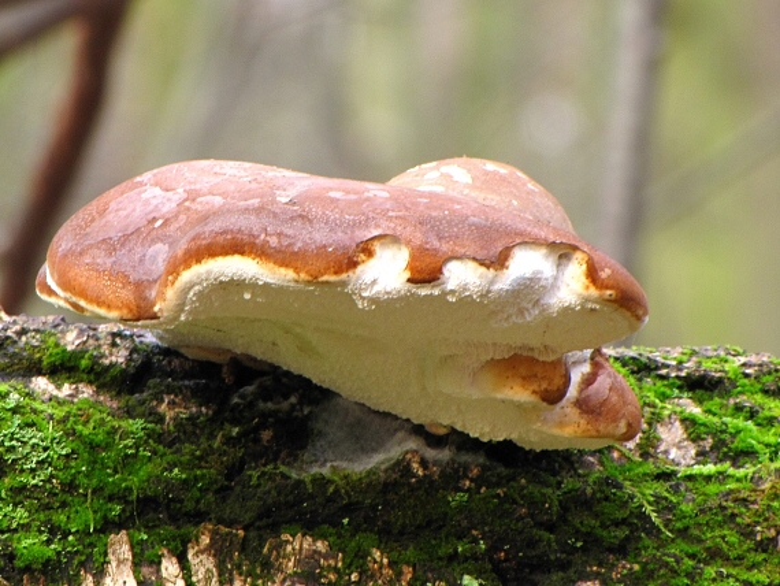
Seen from the camera, the polypore mushroom at column 370, row 290 lies at a depth of 10.3 inches.
